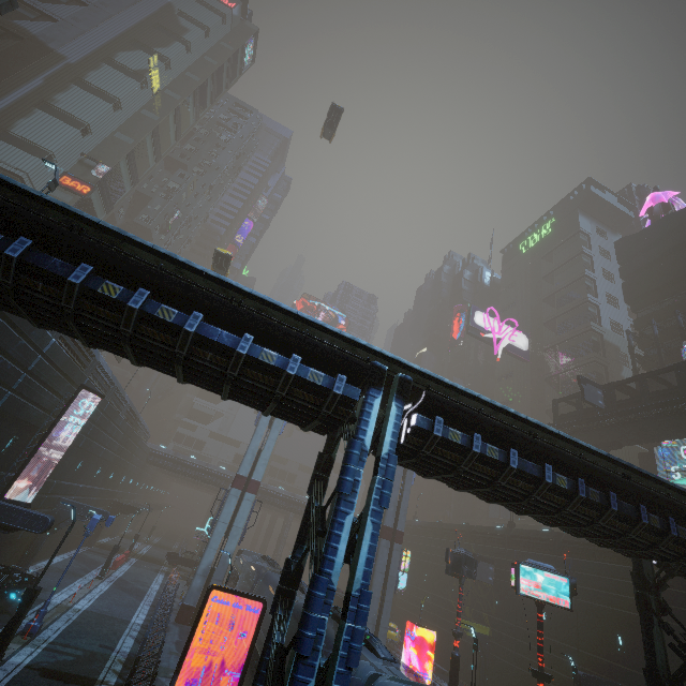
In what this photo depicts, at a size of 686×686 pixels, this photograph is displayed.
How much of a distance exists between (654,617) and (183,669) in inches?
851

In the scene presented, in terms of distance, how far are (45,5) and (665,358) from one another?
88.2m

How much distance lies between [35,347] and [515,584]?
26325 millimetres

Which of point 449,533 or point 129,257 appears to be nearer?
point 129,257

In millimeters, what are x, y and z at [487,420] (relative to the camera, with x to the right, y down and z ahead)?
(4328, 2333, 10297)

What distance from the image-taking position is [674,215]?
148 ft

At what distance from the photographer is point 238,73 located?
6544cm

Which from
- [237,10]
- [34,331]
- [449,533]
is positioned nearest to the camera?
[34,331]

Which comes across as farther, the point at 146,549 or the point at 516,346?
the point at 516,346

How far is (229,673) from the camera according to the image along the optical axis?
21.1 metres

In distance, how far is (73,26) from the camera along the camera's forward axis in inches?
1748

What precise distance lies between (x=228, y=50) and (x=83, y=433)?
65877mm

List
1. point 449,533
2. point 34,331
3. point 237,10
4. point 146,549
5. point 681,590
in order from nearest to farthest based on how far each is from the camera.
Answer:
point 34,331
point 681,590
point 449,533
point 146,549
point 237,10

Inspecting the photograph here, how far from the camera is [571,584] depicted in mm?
17656

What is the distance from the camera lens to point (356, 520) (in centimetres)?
910

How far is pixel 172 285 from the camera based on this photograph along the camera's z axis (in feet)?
27.8

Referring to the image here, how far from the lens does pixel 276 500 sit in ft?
174

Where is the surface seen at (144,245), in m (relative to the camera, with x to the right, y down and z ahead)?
(-4.85, -2.37, 8.37)

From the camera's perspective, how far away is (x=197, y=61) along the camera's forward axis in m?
54.7

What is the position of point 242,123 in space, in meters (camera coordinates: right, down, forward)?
(-22.70, -49.65, 77.69)

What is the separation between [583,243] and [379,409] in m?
73.2

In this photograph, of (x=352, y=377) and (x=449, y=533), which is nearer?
(x=352, y=377)

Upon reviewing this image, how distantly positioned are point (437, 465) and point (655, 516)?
7948mm
